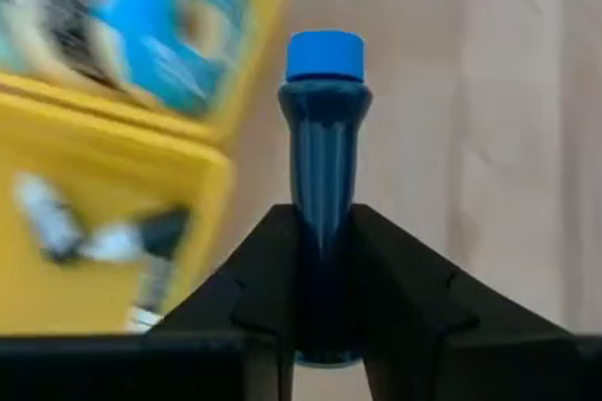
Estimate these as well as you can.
<question>Guess the length of the round blue cap at (324, 50).</question>
<answer>1.5 cm</answer>
<question>Range to the round blue cap at (324, 50)?</question>
<answer>10.3 cm</answer>
<question>depth of the small dark bottle at (324, 93)</question>
<answer>10.0 cm</answer>
<question>what's the real distance the round blue cap at (324, 50) to the small dark bottle at (324, 93)</question>
<answer>0.9 cm</answer>
